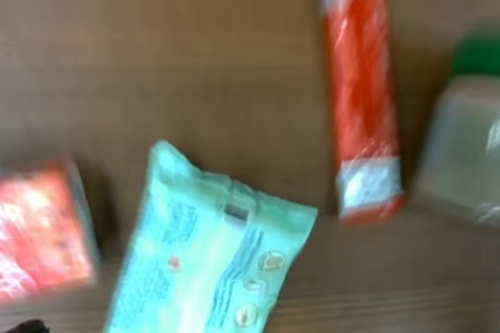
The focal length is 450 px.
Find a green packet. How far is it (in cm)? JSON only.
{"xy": [220, 234], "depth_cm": 19.1}
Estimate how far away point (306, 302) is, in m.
0.243
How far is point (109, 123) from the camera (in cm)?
20.0
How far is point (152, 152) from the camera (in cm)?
20.6
